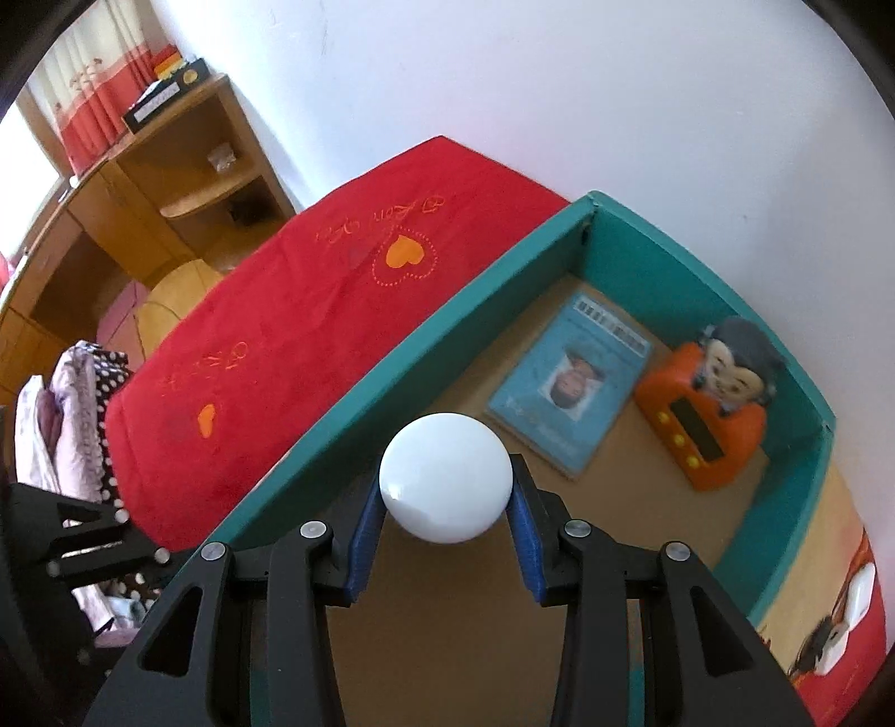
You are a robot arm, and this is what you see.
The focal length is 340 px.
**Question:** Which horizontal direction in the camera image points from the orange digital timer toward the white ball: left or right?
a) left b) right
**Answer:** a

**Question:** If crop_x is updated from the orange digital timer's center x to the white ball's center x, does the crop move toward the left or right?
a) left b) right
**Answer:** a

